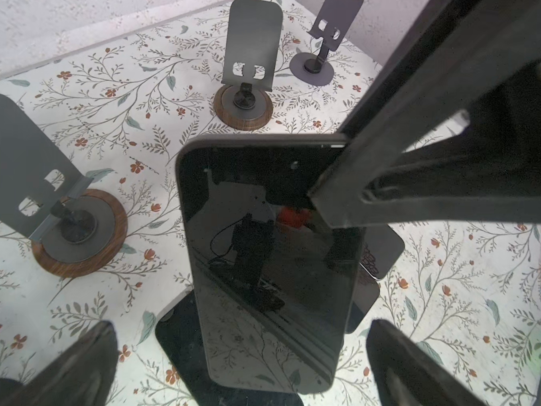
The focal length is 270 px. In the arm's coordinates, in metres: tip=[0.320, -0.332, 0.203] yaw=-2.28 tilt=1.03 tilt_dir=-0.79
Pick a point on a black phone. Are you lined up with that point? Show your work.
Black phone: at (275, 267)
Spot straight below the gripper: (230, 344)
Gap right in the image: about 0.014 m
Gap up in the image: about 0.025 m
Image right, in the arm's axes = (cos(yaw), sin(yaw)) = (cos(-2.28), sin(-2.28)) = (-0.651, -0.759)
Image up, in the arm's axes = (-sin(yaw), cos(yaw)) = (0.759, -0.651)
Move = gap right * image right + gap up * image up = 0.014 * (-0.651, -0.759) + 0.025 * (0.759, -0.651) = (0.010, -0.027) m
Goal = tip + move = (0.320, -0.332) + (0.010, -0.027) = (0.330, -0.359) m
Distance to move = sqrt(0.010^2 + (-0.027)^2) = 0.029 m
Lined up (within 0.02 m)? 0.029 >= 0.02, so no
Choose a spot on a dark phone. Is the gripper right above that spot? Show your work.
Dark phone: at (227, 405)
Spot straight below the gripper: (230, 344)
Gap right in the image: about 0.011 m
Gap up in the image: about -0.037 m
Image right, in the arm's axes = (cos(yaw), sin(yaw)) = (cos(-2.28), sin(-2.28)) = (-0.651, -0.759)
Image up, in the arm's axes = (-sin(yaw), cos(yaw)) = (0.759, -0.651)
Move = gap right * image right + gap up * image up = 0.011 * (-0.651, -0.759) + (-0.037) * (0.759, -0.651) = (-0.035, 0.016) m
Goal = tip + move = (0.320, -0.332) + (-0.035, 0.016) = (0.285, -0.316) m
Distance to move = sqrt((-0.035)^2 + 0.016^2) = 0.038 m
Lined up (within 0.02 m)? 0.038 >= 0.02, so no
